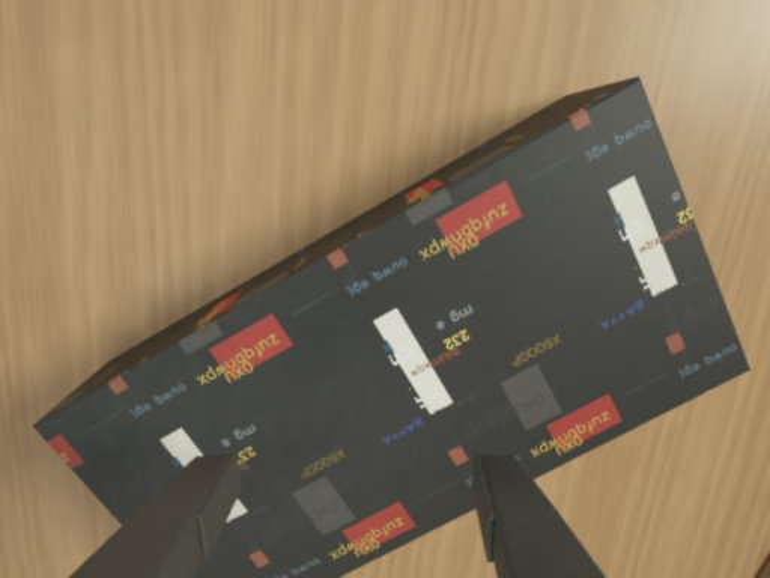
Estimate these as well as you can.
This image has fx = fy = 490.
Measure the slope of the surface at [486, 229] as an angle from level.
Around 0 deg
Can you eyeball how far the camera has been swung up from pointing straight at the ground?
Around 16 deg
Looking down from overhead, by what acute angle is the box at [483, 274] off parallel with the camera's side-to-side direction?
Around 30 deg
